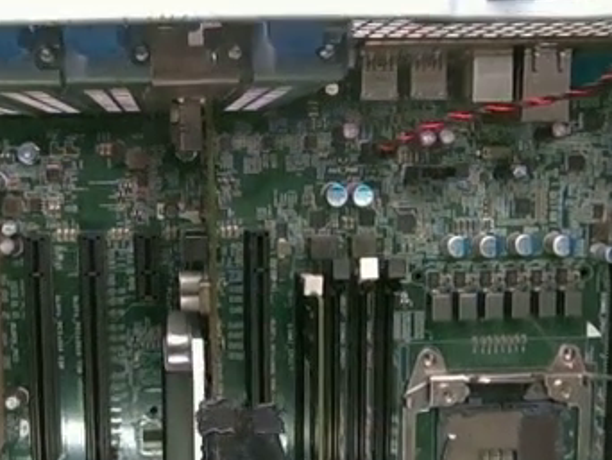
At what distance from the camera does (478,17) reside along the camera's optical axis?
0.121 metres

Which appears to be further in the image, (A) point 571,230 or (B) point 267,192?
(A) point 571,230

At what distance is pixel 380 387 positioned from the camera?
0.279 metres

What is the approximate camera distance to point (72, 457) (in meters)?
0.260

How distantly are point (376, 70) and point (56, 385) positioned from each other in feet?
0.542

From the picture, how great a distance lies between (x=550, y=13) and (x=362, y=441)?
19.7 centimetres

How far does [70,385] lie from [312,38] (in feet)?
0.571

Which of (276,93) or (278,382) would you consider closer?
(276,93)

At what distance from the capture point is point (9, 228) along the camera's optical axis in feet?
0.785

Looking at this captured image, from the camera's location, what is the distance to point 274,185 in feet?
0.872

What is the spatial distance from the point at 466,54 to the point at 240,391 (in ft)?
0.480

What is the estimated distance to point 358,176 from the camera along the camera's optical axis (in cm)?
27.2

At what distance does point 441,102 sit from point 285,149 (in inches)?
2.35

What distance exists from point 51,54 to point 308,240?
0.469ft

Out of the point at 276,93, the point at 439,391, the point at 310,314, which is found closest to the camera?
the point at 276,93

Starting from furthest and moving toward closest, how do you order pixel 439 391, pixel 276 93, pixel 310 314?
pixel 439 391, pixel 310 314, pixel 276 93

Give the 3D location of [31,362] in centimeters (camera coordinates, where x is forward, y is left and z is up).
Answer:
(25.2, 10.2, -5.0)

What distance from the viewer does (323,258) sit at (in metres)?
0.268

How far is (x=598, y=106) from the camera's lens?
0.287 m

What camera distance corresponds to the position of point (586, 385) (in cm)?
29.5

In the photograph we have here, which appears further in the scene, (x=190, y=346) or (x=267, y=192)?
(x=267, y=192)

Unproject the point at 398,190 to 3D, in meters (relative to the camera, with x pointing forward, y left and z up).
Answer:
(0.275, -0.034, 0.015)

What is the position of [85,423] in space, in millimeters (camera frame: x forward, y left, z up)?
(259, 84, -74)
